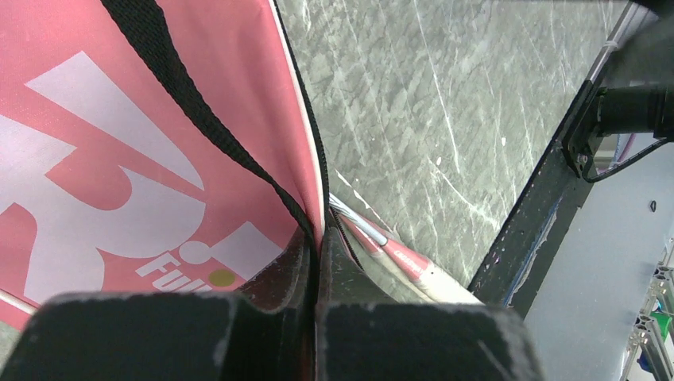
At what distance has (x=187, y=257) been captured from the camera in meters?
0.201

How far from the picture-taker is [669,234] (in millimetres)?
734

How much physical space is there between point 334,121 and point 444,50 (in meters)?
0.141

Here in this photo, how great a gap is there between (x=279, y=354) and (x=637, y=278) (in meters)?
0.851

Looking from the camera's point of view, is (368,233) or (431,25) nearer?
(368,233)

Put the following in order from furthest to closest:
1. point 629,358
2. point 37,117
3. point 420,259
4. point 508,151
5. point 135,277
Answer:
point 629,358
point 508,151
point 420,259
point 135,277
point 37,117

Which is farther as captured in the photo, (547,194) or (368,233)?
(547,194)

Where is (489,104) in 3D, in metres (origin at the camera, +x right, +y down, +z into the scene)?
(0.162, -0.094, 0.362)

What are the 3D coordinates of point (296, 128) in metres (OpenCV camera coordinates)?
(-0.015, -0.024, 0.129)

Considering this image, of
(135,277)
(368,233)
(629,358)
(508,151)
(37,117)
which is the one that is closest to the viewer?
(37,117)

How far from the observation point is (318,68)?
25.1 cm

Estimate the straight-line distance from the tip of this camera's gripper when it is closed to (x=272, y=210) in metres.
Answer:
0.070

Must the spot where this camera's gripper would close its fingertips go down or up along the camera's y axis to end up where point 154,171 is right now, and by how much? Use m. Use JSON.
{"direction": "up", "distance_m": 0.029}

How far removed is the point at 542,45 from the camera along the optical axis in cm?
40.6

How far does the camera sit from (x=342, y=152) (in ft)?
0.883

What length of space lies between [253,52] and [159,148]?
3.41 inches

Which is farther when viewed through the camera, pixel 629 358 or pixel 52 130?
pixel 629 358

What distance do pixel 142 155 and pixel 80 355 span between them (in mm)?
178

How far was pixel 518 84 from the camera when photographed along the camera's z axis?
386mm

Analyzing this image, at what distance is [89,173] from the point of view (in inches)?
6.96

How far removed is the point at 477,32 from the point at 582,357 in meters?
0.543

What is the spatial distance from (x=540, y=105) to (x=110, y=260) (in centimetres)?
46.0

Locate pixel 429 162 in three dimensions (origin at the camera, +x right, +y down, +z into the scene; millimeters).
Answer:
(88, -29, 322)

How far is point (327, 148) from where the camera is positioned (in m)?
0.262

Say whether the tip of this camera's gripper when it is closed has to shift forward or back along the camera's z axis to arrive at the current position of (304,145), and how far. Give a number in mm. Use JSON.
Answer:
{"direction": "back", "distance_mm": 22}

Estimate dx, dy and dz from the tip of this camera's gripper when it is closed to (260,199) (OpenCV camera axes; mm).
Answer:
(-39, -13, 57)

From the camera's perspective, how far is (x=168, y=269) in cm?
19.8
